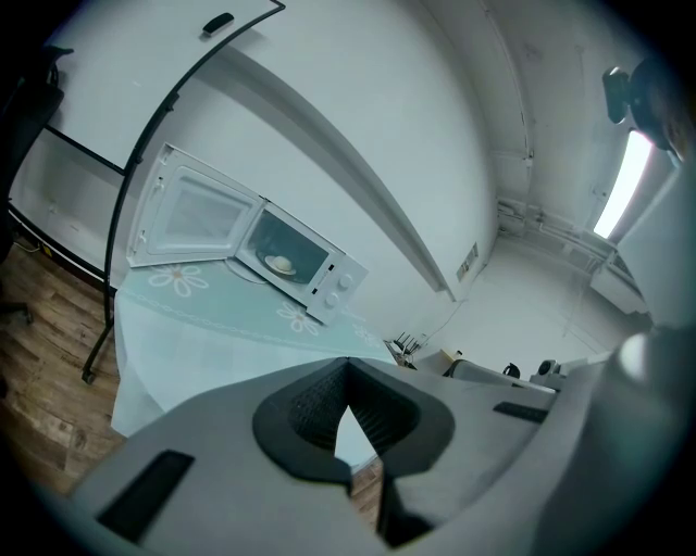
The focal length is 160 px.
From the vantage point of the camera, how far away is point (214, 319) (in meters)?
0.282

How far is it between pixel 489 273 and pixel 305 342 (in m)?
3.477

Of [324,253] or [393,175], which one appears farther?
[393,175]

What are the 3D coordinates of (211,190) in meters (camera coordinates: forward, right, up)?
(0.288, -0.318, 0.202)

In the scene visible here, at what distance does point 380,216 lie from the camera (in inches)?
48.35

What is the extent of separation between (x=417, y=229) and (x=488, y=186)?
5.115ft

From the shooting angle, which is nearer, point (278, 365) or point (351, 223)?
point (278, 365)

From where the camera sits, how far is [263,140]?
627mm

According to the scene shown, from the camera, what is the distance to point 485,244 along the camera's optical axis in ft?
7.537

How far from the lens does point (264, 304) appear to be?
45.7 cm

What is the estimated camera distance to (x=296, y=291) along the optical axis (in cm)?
57.8

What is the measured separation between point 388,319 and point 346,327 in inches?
58.96

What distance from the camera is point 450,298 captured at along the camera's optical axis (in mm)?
2700

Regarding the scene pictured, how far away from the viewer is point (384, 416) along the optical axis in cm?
7.0

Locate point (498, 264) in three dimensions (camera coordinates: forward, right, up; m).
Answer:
(2.455, 2.813, 0.243)

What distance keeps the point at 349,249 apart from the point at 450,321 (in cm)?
255.0

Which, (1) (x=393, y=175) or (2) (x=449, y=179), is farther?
(2) (x=449, y=179)

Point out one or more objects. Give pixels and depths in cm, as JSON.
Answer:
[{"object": "dish", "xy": [282, 265], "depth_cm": 62.1}]
